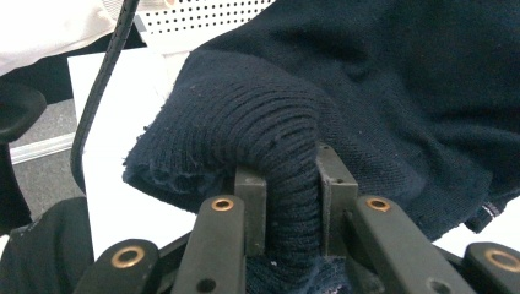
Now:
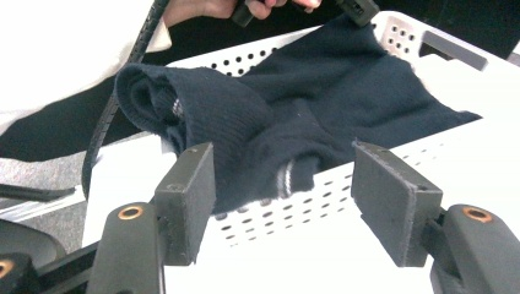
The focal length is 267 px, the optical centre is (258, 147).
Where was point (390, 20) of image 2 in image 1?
out of view
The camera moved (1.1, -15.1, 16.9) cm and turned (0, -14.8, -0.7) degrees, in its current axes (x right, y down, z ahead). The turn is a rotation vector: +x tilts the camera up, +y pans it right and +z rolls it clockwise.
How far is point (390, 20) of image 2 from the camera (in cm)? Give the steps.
Same point in image 1: out of view, so can't triangulate
Depth ~ 33.1 cm
